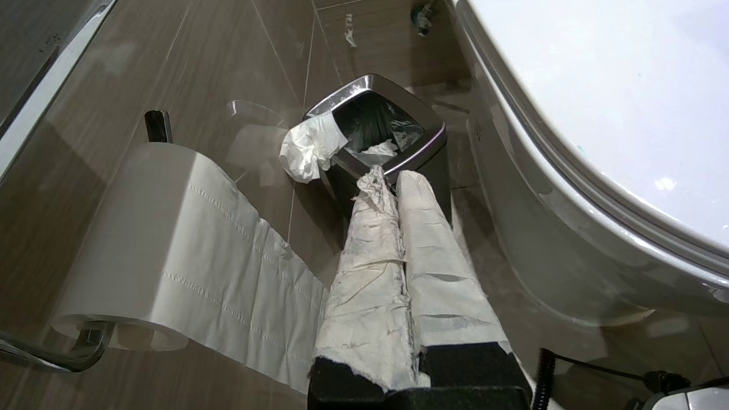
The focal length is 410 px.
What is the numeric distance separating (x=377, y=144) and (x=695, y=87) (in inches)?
20.83

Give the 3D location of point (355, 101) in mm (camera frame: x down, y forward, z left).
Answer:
(-188, 745, 16)

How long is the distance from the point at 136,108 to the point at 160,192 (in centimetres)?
14.3

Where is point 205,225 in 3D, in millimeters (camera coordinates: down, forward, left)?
(11, 229, 90)

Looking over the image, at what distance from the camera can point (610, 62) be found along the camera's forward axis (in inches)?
16.41

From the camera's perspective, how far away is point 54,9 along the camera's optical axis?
0.14m

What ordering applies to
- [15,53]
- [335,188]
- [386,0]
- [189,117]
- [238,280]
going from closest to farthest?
[15,53]
[238,280]
[189,117]
[335,188]
[386,0]

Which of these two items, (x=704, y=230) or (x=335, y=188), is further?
(x=335, y=188)

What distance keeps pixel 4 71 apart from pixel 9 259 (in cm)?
14.0

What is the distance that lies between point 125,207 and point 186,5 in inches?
11.32

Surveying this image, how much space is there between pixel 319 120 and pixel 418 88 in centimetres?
57.7

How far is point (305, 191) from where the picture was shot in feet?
2.36

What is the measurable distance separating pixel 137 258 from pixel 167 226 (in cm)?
2.2

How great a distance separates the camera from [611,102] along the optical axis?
390 millimetres

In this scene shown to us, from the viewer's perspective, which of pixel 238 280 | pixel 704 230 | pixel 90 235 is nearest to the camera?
pixel 90 235

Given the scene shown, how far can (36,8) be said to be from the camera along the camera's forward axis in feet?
0.46

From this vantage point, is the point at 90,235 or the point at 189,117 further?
the point at 189,117

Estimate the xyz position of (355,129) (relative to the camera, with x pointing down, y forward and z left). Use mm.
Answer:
(-147, 793, 17)

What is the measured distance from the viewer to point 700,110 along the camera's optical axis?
36.4 centimetres

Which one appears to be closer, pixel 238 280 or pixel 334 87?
pixel 238 280

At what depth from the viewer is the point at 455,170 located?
0.97 metres

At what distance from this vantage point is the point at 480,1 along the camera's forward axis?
0.53 m

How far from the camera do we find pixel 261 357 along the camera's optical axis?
267 mm
